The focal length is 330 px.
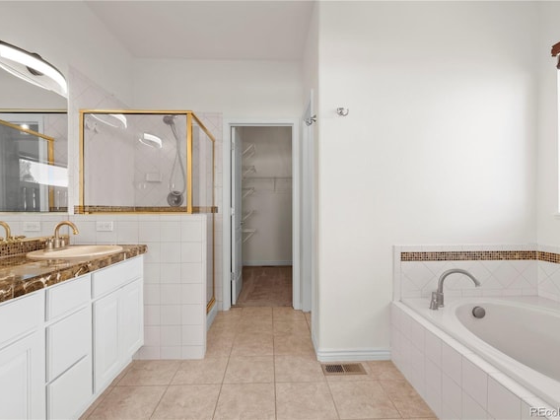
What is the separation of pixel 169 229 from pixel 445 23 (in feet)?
8.13

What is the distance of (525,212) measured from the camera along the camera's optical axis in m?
2.38

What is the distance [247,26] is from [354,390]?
115 inches

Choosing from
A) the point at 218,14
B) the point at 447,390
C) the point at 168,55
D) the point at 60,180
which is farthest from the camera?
the point at 168,55

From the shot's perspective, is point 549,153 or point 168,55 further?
point 168,55

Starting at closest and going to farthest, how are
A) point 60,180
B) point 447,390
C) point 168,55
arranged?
1. point 447,390
2. point 60,180
3. point 168,55

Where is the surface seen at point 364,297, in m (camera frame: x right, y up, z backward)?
(0.60, -0.62, -2.33)

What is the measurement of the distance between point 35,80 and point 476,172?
2.99 meters

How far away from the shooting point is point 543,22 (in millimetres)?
2330

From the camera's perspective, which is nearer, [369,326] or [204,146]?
[369,326]

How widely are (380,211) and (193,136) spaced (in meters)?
1.54

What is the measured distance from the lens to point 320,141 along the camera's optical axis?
229 centimetres

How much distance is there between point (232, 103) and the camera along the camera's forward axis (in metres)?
3.42

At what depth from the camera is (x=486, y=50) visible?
236cm

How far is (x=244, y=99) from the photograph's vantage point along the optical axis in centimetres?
342

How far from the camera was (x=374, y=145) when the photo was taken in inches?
91.3

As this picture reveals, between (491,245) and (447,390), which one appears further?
(491,245)

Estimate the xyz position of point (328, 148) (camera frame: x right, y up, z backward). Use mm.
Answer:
(344, 435, -2299)

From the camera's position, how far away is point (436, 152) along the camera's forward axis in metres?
2.35

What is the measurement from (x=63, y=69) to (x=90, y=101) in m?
0.33

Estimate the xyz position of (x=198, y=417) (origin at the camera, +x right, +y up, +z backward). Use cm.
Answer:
(-44, -111, -174)

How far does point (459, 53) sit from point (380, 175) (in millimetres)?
1053

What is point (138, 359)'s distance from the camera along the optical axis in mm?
2380
